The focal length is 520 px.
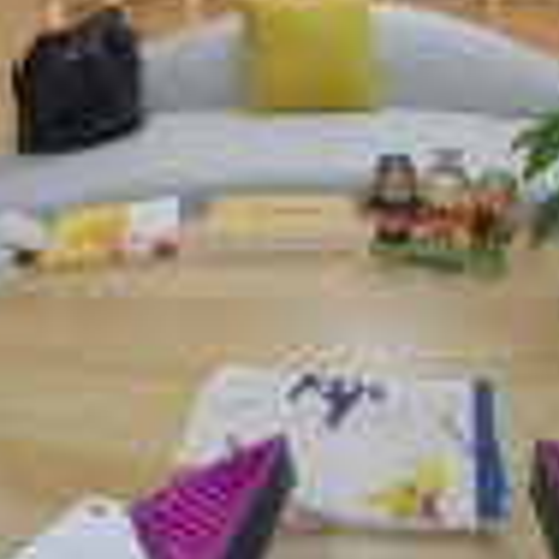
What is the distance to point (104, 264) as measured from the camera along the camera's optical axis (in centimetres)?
68.3

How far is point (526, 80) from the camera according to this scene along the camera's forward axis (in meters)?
1.412

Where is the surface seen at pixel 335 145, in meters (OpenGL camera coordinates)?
(0.126, 0.316, -1.201)

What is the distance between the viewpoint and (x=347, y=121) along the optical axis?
4.496ft

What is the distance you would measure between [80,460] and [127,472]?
1.93 inches

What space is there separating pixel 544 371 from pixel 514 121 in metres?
1.178

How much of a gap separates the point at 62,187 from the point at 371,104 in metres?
0.897

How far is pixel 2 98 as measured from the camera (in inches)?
99.33

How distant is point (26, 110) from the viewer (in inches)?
47.24

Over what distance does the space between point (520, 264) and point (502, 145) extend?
2.291 ft

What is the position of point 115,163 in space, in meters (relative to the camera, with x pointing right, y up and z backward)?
(-0.395, 0.259, -1.160)

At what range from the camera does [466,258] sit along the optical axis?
62.7 centimetres

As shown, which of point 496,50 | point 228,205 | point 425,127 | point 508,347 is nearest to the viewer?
point 508,347

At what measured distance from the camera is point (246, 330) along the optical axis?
1.817ft

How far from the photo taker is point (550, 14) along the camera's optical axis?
8.074 feet

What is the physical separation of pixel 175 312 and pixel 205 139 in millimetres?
786

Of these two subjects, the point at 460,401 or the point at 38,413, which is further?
the point at 38,413

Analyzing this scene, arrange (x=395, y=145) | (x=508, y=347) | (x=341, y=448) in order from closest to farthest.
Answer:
(x=341, y=448), (x=508, y=347), (x=395, y=145)

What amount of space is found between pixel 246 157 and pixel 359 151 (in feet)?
0.851

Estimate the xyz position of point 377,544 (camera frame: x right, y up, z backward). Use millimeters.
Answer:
(59, -188, -331)

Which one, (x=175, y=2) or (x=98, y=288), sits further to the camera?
(x=175, y=2)

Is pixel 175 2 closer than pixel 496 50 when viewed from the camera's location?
No

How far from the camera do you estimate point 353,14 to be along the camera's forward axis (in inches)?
54.75
